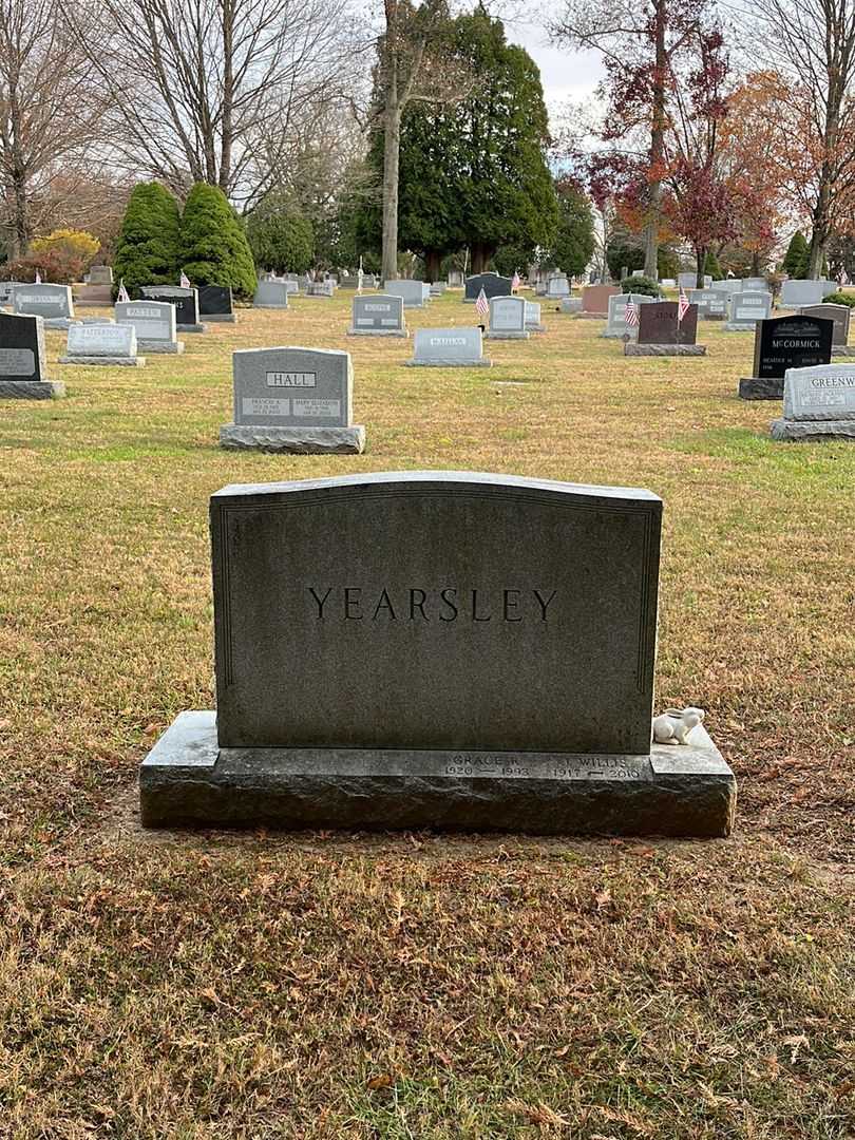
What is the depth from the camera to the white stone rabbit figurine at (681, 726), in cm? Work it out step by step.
Edge pixels: (652, 722), (702, 722)
Real size across the line of sight ≈ 17.1 cm
Size in pixels = 702 - 652 = 50 px
Focal length ≈ 1090 px
Distance = focal length * real size / size in pixels = 1090 * 17.1 / 50 = 372.8 cm
